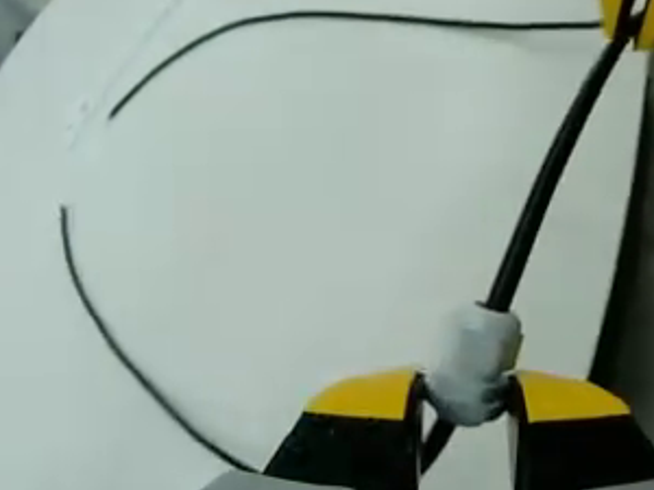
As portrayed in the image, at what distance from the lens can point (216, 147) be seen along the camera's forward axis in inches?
15.08

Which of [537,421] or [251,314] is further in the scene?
[251,314]

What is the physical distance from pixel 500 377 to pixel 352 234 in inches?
7.70

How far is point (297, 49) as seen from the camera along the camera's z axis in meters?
0.394

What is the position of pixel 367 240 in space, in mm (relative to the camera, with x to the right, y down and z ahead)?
(26, -3, 294)

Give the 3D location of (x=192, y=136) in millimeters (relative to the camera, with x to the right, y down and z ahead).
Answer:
(-126, -92, 401)

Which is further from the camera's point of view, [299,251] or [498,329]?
[299,251]

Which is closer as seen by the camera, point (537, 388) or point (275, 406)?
point (537, 388)

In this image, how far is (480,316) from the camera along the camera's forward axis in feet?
0.379

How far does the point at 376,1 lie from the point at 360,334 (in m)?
0.298

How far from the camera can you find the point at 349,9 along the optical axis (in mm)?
391

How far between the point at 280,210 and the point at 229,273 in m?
0.058

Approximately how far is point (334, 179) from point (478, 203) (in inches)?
4.05

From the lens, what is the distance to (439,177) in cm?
28.9

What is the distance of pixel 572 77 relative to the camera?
0.904ft

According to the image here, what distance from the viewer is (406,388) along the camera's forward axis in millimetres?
105

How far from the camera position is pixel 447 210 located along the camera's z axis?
11.00 inches

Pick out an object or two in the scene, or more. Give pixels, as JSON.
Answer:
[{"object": "thin black cable", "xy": [554, 151]}, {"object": "small white plastic cable gland", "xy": [476, 364]}]
